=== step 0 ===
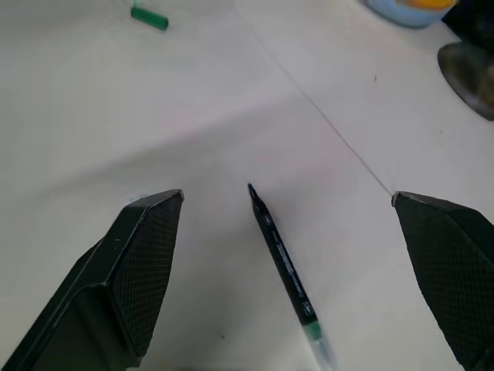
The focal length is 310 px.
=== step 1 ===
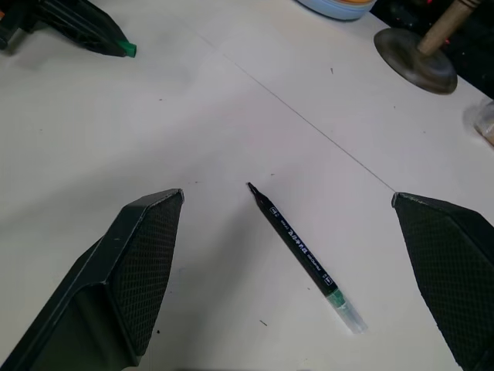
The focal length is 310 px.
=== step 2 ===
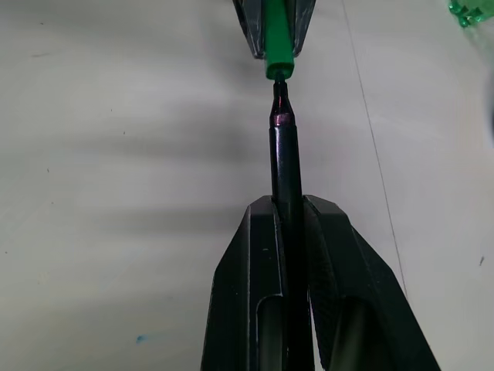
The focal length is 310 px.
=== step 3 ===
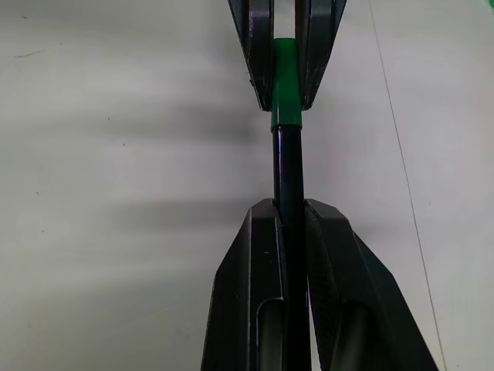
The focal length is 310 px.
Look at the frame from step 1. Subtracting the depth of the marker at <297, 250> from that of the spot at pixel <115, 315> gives -17 centimetres.
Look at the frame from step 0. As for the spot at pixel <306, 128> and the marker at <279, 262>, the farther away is the spot at pixel <306, 128>.
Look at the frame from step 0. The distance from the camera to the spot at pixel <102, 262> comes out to 6 centimetres.
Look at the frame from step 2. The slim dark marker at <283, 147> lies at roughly 10 centimetres from the camera.
